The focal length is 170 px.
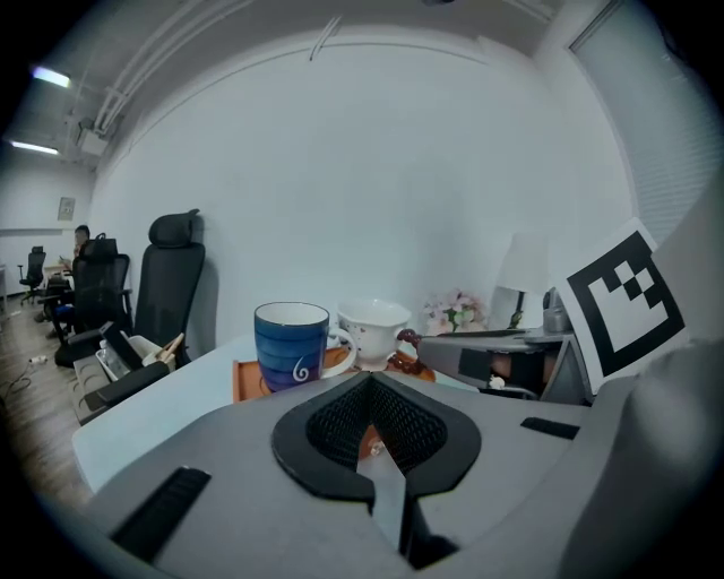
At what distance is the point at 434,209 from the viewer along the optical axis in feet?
1.58

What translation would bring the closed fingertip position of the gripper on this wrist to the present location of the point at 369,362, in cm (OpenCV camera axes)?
(-0.4, 4.2, 10.0)

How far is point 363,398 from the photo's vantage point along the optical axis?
9.2 cm

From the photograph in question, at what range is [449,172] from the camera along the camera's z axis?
46.1 centimetres

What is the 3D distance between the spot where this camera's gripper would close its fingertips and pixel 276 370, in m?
0.10

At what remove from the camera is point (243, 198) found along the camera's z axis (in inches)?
20.45

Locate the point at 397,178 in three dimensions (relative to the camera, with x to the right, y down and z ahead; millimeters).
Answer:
(98, -348, 478)

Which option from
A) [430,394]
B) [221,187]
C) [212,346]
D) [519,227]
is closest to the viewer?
[430,394]

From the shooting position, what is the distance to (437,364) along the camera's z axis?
0.13m

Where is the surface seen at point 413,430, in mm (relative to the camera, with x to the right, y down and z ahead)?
(22, 66, 65)

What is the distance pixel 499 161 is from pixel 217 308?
1.24m

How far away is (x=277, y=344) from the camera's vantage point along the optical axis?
0.433ft

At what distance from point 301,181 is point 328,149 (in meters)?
0.14

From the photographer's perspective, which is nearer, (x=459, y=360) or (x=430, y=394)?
(x=430, y=394)

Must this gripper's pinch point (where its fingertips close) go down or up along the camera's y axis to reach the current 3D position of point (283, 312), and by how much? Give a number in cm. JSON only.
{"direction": "up", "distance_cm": 2.5}

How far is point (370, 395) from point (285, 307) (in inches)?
5.75

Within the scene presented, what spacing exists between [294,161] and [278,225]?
0.785ft

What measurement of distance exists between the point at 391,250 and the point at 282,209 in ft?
1.29

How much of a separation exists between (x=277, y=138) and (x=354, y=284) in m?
0.64

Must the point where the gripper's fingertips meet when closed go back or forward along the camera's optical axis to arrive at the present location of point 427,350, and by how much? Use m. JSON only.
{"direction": "forward", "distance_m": 0.033}

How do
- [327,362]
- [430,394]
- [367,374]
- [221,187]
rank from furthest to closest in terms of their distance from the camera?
[221,187]
[327,362]
[367,374]
[430,394]

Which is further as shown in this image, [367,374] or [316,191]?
[316,191]

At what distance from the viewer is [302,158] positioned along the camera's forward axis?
48.8 cm

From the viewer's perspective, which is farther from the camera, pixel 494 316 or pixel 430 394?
pixel 494 316

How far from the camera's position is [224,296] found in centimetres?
57.3

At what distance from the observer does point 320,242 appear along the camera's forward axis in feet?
1.71

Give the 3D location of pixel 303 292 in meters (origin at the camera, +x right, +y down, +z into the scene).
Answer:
(-0.206, 0.012, 0.544)
